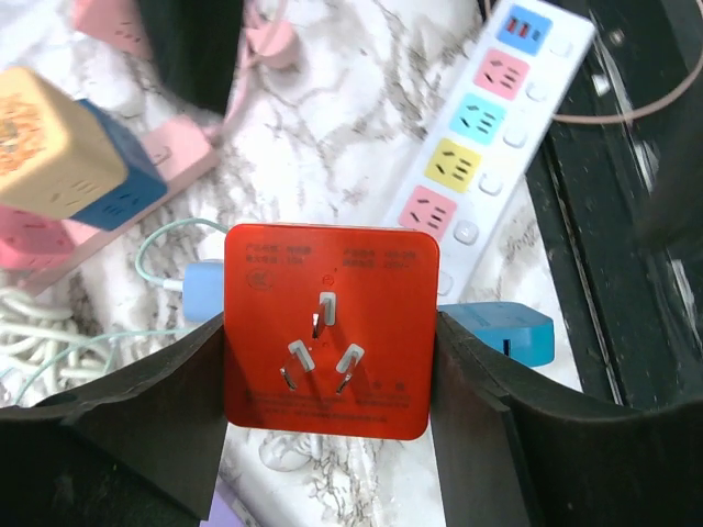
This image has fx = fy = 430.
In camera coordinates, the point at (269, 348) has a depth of 121 millimeters.
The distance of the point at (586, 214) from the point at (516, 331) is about 226 millimeters.
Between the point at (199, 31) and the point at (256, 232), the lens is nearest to the point at (199, 31).
